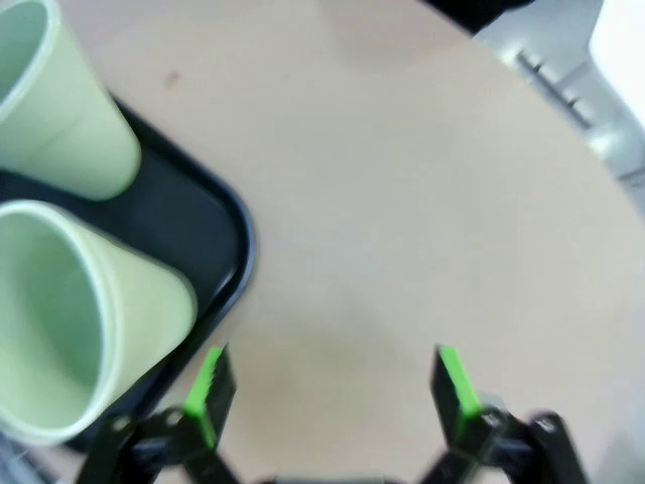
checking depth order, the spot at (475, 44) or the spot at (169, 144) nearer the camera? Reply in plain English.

That's the spot at (169, 144).

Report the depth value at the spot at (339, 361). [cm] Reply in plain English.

Estimated at 26.7 centimetres.

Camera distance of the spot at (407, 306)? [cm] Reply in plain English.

The spot at (407, 306) sits about 27.7 centimetres away.

